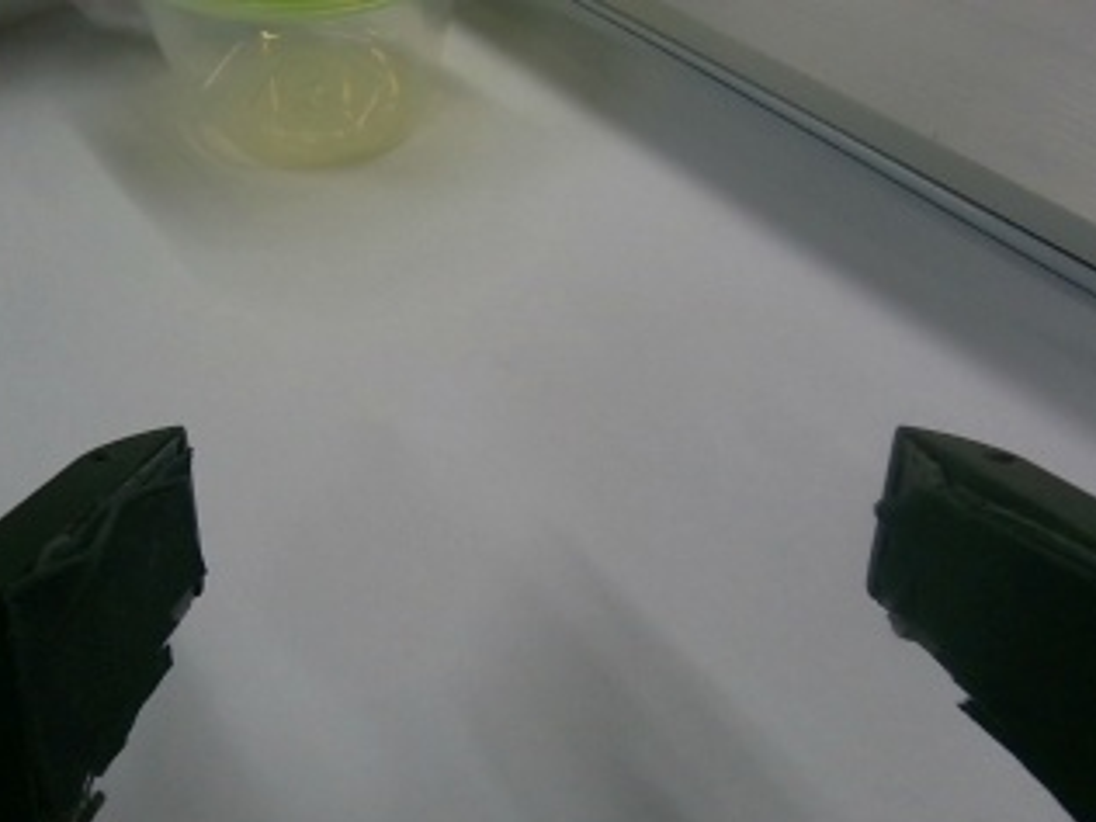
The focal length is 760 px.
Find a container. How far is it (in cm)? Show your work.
Location: (306, 74)
Endpoints: (182, 83), (431, 83)
Size in pixels = 431 - 182 = 249 px
Actual size: about 8.6 cm
Depth = focal length * actual size / size in pixels = 760 * 8.6 / 249 = 26.2 cm
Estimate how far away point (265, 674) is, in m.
0.145
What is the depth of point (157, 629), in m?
0.080
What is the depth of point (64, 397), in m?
0.185
